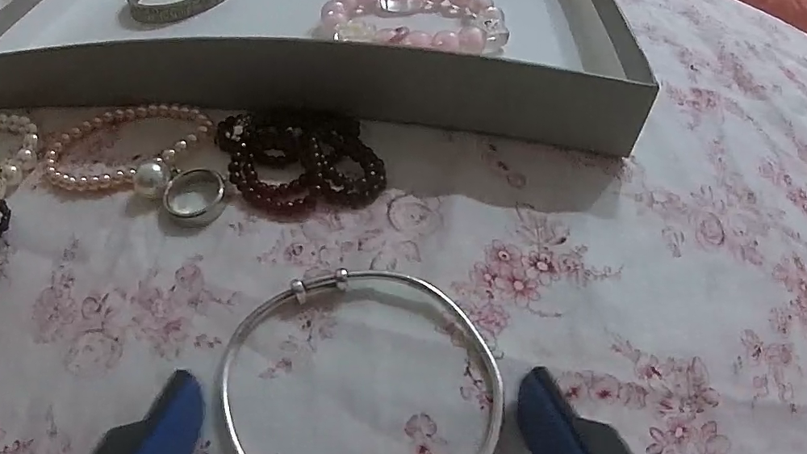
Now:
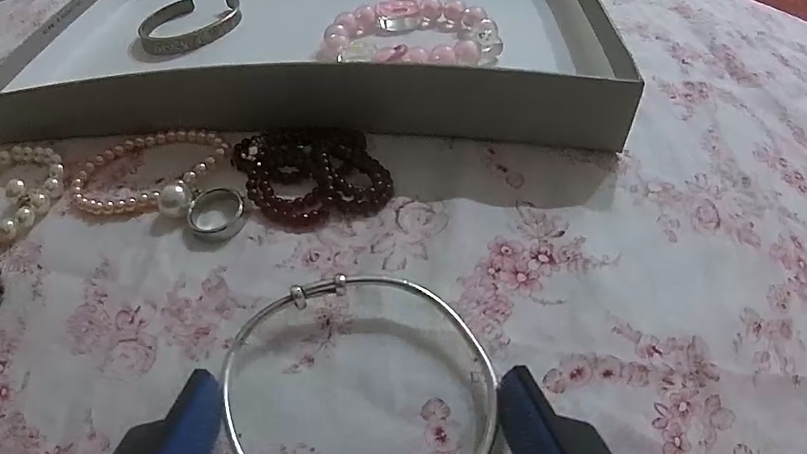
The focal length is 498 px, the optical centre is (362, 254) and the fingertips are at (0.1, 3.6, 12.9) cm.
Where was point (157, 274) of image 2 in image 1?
[130, 259]
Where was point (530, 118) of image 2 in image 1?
[535, 115]
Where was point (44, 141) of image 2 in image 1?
[21, 109]
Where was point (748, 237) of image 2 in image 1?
[751, 256]
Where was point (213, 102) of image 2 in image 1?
[200, 76]
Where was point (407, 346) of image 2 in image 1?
[393, 355]
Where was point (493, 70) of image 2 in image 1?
[498, 61]
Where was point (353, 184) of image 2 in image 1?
[343, 172]
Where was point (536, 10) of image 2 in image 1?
[543, 2]
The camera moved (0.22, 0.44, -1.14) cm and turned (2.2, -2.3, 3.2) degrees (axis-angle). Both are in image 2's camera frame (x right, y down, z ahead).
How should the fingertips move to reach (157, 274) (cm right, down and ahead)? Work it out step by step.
Match in image 1: (130, 259)
Lens distortion: noticeable, but triangulation still works here
Corrected for the turn = (130, 259) rotated by (-2.2, 2.3, -3.2) degrees = (155, 290)
Parallax in y = 290 - 274 = 16 px
Pixels from centre = 290 - 254 = 36 px
Depth = (focal length × move down - pixels from centre × move ahead) / parallax = (498 × 0.44 - 36 × (-1.14)) / 16 = (219.12 - (-41.04)) / 16 = 260.16 / 16 = 16.3 cm
Right of the camera ≈ -7.1 cm
Down from the camera ≈ 0.7 cm
Offset = (right, down, depth) - fingertips = (-7.1, 0.7, 16.3) - (0.1, 3.6, 12.9) = (-7.2, -2.9, 3.4) cm
Between the fingers? no
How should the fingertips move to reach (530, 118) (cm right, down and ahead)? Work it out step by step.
Match in image 1: (535, 115)
Lens distortion: small
Corrected for the turn = (535, 115) rotated by (-2.2, 2.3, -3.2) degrees = (548, 124)
Parallax in x = 548 - 530 = 18 px
Pixels from centre = 548 - 362 = 186 px
Depth = (focal length × move right - pixels from centre × move ahead) / parallax = (498 × 0.22 - 186 × (-1.14)) / 18 = (109.56 - (-212.04)) / 18 = 321.6 / 18 = 17.9 cm
Right of the camera ≈ 6.5 cm
Down from the camera ≈ -5.2 cm
Offset = (right, down, depth) - fingertips = (6.5, -5.2, 17.9) - (0.1, 3.6, 12.9) = (6.4, -8.8, 5.0) cm
Between the fingers? no
